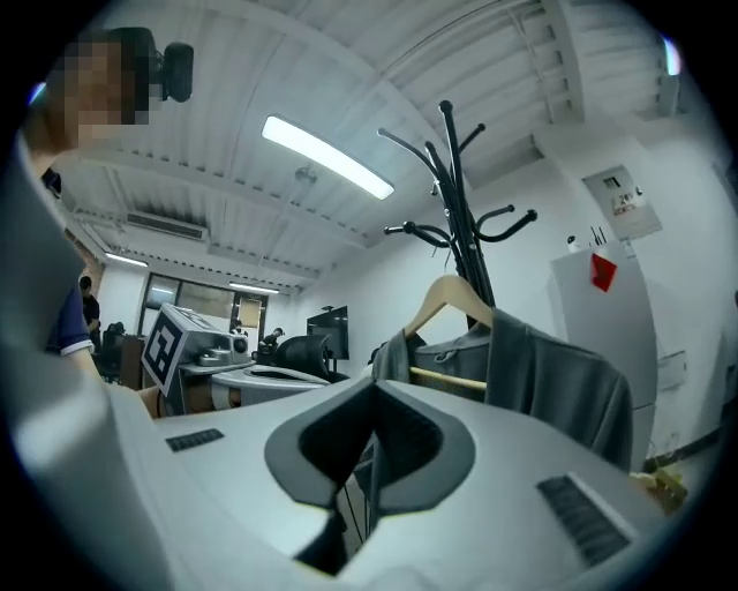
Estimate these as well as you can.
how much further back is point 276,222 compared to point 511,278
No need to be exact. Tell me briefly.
1.0 metres, approximately.

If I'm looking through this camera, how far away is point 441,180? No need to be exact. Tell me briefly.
I'd estimate 0.3 metres.

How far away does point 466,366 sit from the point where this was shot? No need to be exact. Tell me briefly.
Around 0.2 metres.

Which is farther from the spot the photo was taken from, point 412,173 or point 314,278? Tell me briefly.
That's point 314,278.

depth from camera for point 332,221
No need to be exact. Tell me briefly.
Point 332,221 sits about 2.3 metres away.

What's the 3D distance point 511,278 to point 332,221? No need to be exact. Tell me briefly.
Close to 2.2 metres.

